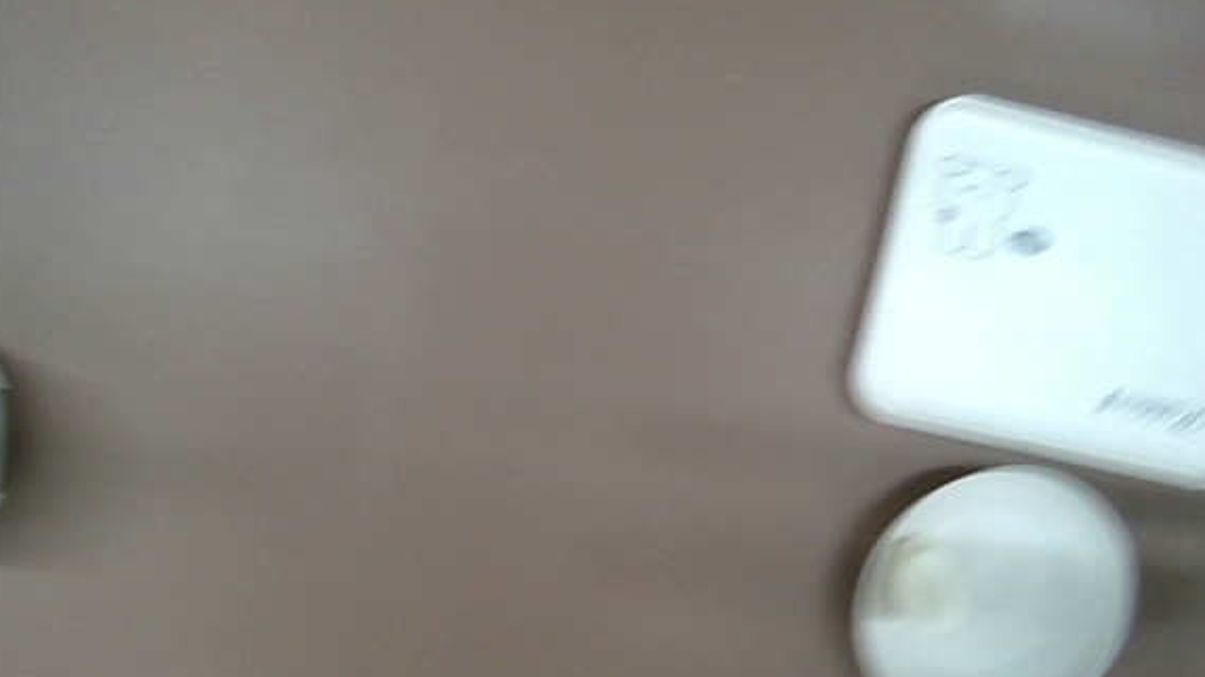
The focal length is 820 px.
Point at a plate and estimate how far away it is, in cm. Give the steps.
Position in the image: (1039, 631)
Edge pixels: (861, 669), (1128, 536)
Size in pixels = sqrt((1128 - 861)^2 + (669 - 536)^2) = 298 px
True size ≈ 22.3 cm
Depth = focal length * true size / size in pixels = 820 * 22.3 / 298 = 61.4 cm
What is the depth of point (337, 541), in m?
0.559
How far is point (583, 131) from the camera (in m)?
0.530
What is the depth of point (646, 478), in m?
0.568
